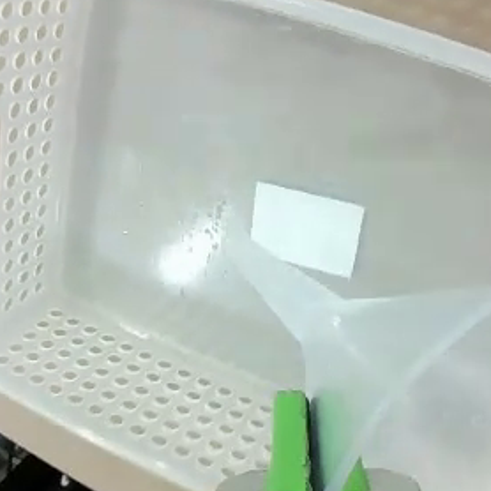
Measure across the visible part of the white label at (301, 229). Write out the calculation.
Actual size ≈ 4.9 cm
Endpoints: (253, 218), (356, 242)
Size in the image = √((356 - 253)² + (242 - 218)²) = 106 px
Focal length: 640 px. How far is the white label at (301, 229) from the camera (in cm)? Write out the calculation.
Depth = focal length × actual size / size in the image = 640 × 4.9 / 106 = 29.6 cm
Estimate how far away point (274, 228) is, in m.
0.29
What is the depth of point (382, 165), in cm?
26.4
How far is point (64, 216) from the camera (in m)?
0.33
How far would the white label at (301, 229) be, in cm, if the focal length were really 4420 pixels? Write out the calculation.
Depth = focal length × actual size / size in the image = 4420 × 4.9 / 106 = 204.3 cm
